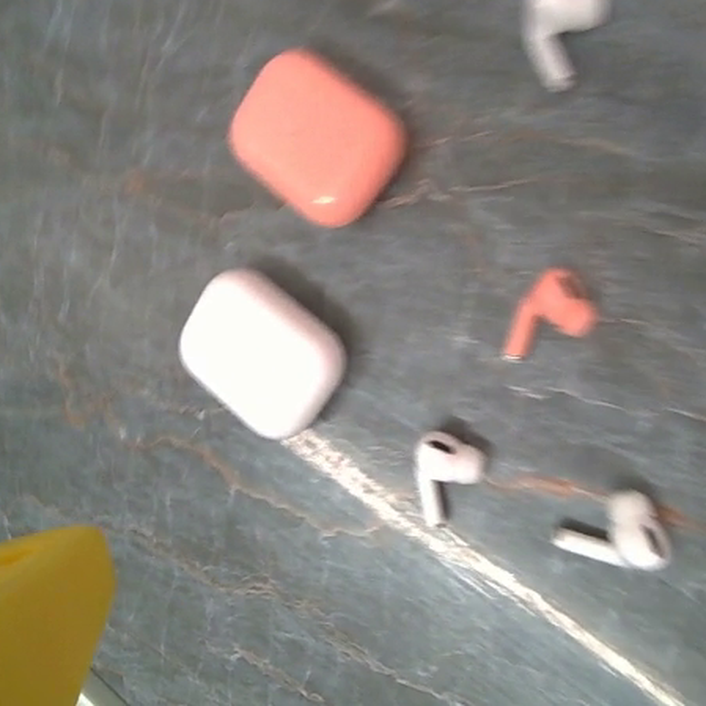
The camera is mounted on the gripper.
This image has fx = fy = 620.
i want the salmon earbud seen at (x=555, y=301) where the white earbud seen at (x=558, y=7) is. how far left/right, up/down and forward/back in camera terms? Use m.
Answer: Right 0.001 meters, up 0.089 meters, back 0.000 meters.
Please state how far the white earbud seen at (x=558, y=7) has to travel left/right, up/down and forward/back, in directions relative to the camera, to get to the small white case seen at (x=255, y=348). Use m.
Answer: Left 0.099 meters, down 0.105 meters, forward 0.026 meters.
